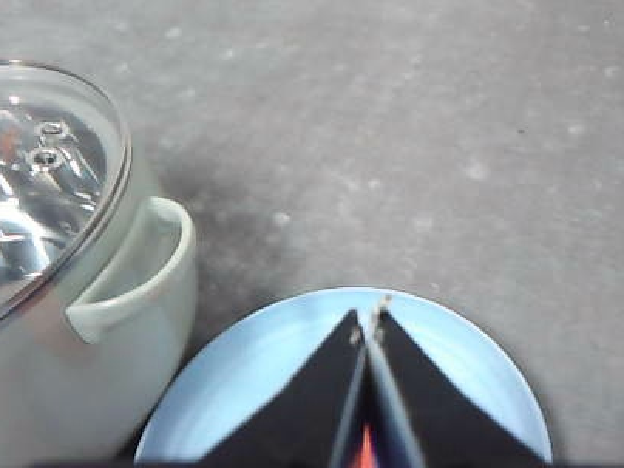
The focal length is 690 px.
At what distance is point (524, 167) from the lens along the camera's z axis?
490 mm

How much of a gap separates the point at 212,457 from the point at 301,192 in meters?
0.433

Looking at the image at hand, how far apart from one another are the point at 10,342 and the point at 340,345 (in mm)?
218

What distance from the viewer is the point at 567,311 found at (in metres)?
0.401

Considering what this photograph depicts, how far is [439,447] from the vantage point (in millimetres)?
82

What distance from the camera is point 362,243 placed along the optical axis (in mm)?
467

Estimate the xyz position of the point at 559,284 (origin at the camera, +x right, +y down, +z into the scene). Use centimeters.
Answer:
(15.0, 3.1, 41.5)

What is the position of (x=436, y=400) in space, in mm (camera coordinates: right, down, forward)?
(17, 22, 94)

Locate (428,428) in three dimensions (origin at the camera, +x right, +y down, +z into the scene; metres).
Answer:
(0.014, 0.024, 0.087)

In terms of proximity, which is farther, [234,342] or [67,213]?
[67,213]

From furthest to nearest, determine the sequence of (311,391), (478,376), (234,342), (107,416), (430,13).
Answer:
(430,13)
(234,342)
(478,376)
(107,416)
(311,391)

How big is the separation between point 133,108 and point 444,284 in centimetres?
33.8

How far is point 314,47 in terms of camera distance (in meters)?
0.648

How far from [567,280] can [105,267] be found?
26.6 centimetres

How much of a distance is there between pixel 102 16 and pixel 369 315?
0.520m

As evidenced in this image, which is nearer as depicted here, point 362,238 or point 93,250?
point 93,250

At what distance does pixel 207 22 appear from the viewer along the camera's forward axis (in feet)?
2.343

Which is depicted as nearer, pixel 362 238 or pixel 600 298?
pixel 600 298

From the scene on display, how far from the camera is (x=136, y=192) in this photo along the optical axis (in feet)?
1.123

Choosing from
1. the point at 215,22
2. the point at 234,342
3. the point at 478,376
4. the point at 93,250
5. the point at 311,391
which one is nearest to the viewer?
the point at 311,391

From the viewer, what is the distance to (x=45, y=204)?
446mm

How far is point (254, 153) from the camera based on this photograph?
55.2 centimetres

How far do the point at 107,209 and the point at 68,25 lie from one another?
1.664 ft
